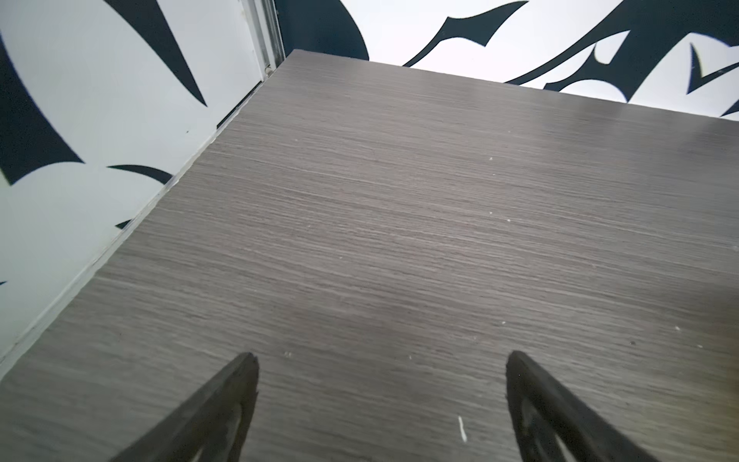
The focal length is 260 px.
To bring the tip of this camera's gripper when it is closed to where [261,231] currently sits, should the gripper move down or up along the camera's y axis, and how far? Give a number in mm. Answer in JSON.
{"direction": "up", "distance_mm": 46}

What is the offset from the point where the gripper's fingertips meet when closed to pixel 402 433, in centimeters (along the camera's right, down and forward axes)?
(1.6, 4.7, 3.4)

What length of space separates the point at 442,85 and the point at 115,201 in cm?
39.8

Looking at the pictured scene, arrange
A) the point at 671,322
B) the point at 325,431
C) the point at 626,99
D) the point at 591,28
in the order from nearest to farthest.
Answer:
the point at 325,431
the point at 671,322
the point at 591,28
the point at 626,99

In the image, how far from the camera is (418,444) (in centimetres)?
12.7

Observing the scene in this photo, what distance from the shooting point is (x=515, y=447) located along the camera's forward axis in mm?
129

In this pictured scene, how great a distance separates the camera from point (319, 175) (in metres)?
0.238

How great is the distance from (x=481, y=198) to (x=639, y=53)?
1.072ft

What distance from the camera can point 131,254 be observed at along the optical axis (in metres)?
0.184

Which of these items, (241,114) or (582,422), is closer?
(582,422)

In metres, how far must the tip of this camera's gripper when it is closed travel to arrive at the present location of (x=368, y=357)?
0.057

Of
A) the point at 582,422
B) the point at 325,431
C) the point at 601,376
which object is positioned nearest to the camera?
the point at 582,422

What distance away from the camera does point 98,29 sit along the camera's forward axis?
0.681ft

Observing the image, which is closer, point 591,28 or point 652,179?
point 652,179

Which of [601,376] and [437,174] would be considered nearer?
[601,376]

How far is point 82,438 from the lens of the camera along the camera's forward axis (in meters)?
0.122

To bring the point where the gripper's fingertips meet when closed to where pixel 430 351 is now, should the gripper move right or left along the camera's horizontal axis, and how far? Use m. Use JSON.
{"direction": "right", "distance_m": 0.035}

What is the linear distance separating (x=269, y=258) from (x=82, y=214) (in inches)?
7.22

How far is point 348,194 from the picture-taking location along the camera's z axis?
225 millimetres

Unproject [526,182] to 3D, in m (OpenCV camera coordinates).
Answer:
(0.147, -0.038, 0.244)

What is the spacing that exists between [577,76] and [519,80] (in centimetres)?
7.4

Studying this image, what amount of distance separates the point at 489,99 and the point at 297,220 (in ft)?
0.987

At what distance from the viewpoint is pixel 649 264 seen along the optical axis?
196 mm

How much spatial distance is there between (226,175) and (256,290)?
12.0 centimetres

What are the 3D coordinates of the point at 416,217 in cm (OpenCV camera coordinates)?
(3.7, -0.6, 21.2)

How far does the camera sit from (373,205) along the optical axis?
0.716 ft

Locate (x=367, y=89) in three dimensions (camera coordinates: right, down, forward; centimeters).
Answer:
(-0.4, -16.9, 34.3)
